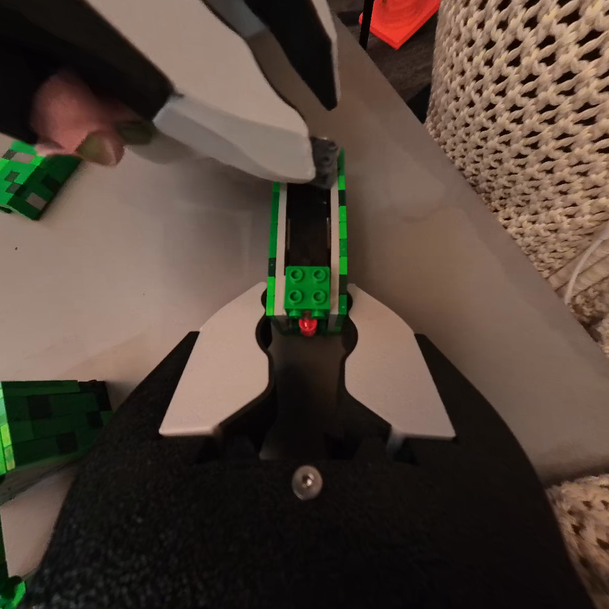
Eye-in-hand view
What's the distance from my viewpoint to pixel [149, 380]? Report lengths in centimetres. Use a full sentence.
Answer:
Pixel [149, 380] is at a depth of 7.4 centimetres.
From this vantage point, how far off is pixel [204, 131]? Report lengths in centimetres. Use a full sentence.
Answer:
The distance from the camera to pixel [204, 131] is 6.4 centimetres.
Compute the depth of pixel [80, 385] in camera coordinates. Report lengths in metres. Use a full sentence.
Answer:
The camera is separated from pixel [80, 385] by 0.125 metres.
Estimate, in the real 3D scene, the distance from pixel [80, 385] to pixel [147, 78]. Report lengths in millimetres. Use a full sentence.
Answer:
Pixel [80, 385] and pixel [147, 78] are 138 millimetres apart.
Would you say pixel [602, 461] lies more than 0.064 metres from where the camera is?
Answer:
yes
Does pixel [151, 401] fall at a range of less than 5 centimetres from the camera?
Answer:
no
